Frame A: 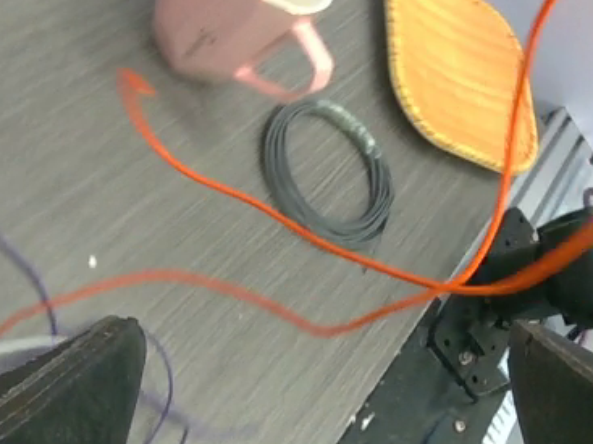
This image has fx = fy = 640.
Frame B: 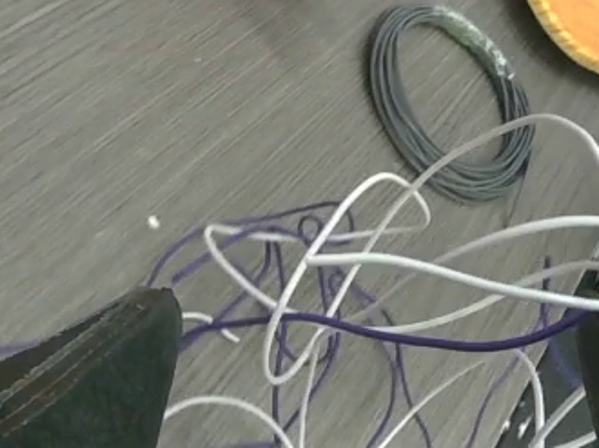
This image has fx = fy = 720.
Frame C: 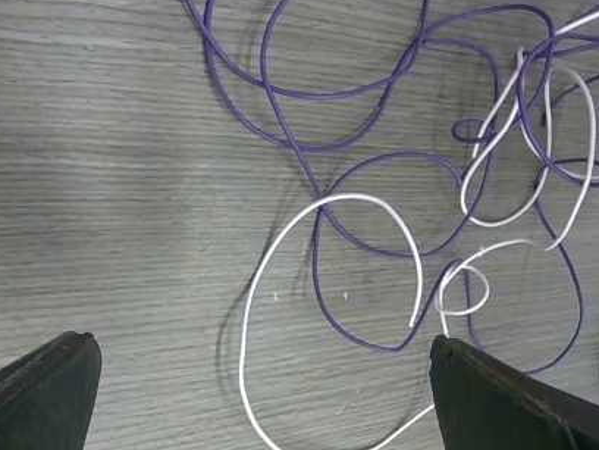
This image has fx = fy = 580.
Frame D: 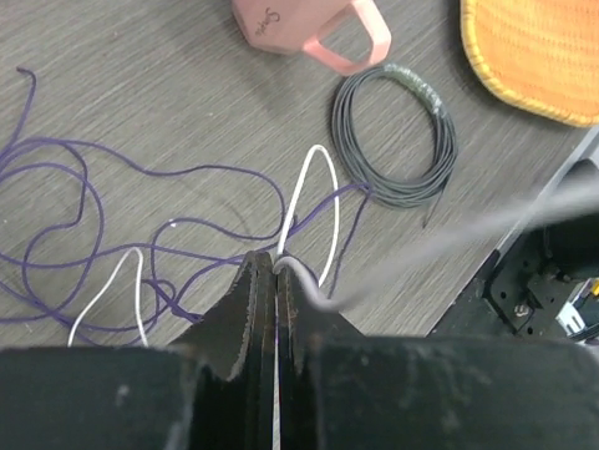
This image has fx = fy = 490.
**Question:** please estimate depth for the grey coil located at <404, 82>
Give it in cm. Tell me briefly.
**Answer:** 40.8 centimeters or so.

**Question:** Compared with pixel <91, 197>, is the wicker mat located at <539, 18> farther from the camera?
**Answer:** Yes

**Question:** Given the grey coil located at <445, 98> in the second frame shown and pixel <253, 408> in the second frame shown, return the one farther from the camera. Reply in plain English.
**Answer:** The grey coil located at <445, 98> in the second frame shown, by depth.

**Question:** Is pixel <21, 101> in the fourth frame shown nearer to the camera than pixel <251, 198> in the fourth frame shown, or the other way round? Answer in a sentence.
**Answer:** The closer one is pixel <21, 101> in the fourth frame shown.

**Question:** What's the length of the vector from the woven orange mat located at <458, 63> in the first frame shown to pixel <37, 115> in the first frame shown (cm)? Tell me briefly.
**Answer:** roughly 41.4 centimeters

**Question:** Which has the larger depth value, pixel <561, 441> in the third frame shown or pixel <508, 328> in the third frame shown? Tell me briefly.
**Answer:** Looks like pixel <508, 328> in the third frame shown.

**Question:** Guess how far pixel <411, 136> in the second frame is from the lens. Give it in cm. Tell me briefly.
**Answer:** Roughly 37.2 centimeters from the viewpoint.

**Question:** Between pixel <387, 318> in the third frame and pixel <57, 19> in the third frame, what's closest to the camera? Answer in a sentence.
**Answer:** The closer one is pixel <57, 19> in the third frame.

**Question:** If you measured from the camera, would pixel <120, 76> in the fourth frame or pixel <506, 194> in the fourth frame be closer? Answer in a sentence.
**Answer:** Pixel <120, 76> in the fourth frame is in front.

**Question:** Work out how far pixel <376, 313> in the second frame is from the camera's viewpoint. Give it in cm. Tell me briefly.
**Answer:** Roughly 33.4 centimeters from the viewpoint.

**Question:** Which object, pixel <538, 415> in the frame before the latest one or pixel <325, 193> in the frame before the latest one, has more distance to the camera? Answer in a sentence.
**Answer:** Pixel <325, 193> in the frame before the latest one is farther.

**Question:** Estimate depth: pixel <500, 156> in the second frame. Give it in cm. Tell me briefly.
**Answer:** Looks like 40.4 centimeters.

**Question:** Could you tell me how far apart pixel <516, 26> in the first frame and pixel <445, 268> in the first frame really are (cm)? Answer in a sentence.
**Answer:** It comes to 35.2 centimeters.

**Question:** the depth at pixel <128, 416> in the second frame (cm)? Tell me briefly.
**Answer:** Approximately 12.3 centimeters.

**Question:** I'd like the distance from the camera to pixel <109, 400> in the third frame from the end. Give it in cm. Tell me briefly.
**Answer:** Somewhere near 11.6 centimeters.

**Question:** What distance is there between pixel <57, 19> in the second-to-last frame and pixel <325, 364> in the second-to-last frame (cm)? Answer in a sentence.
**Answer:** That's roughly 16.6 centimeters.

